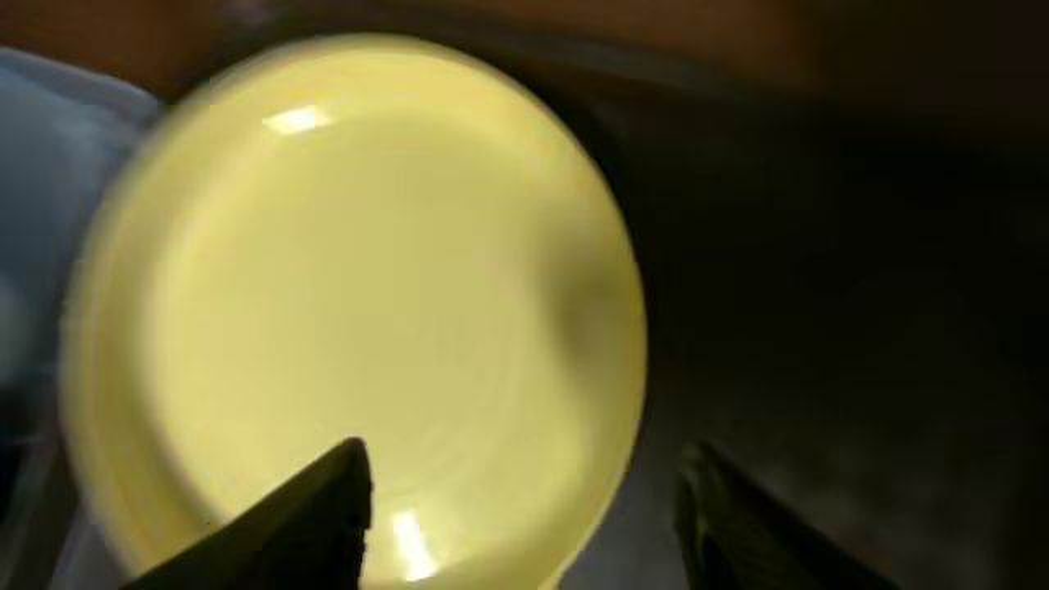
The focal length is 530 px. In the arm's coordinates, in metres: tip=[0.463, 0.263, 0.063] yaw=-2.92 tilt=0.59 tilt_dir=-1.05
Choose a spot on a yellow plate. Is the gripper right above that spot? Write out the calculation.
Yellow plate: pixel (358, 271)
Going straight down, the gripper lands at: (560, 440)
Gap right in the image ~ -0.065 m
Gap up in the image ~ 0.051 m
Image right, in the arm's axes = (cos(yaw), sin(yaw)) = (cos(-2.92), sin(-2.92)) = (-0.976, -0.220)
Image up, in the arm's axes = (-sin(yaw), cos(yaw)) = (0.220, -0.976)
Move = gap right * image right + gap up * image up = -0.065 * (-0.976, -0.220) + 0.051 * (0.220, -0.976) = (0.075, -0.035) m
Goal = tip + move = (0.463, 0.263) + (0.075, -0.035) = (0.538, 0.228) m
Distance to move = sqrt(0.075**2 + (-0.035)**2) = 0.083 m
Lined up (within 0.02 m)? 0.083 >= 0.02, so no
